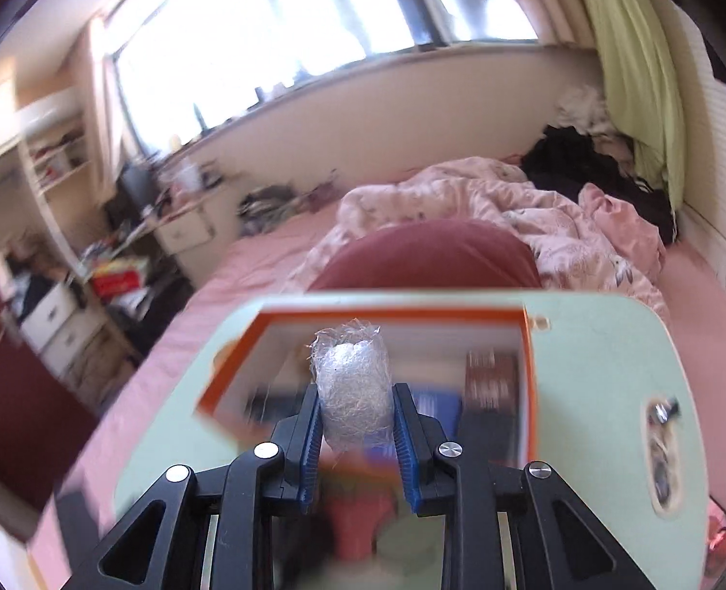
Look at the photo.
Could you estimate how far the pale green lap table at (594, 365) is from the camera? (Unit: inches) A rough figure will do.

8 in

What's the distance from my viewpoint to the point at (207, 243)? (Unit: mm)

1476 mm

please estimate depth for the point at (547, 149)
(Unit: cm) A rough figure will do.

87 cm

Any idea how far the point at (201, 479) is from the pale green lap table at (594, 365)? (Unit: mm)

308 mm

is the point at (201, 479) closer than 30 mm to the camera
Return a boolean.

false

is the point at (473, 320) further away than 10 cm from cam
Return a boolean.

true

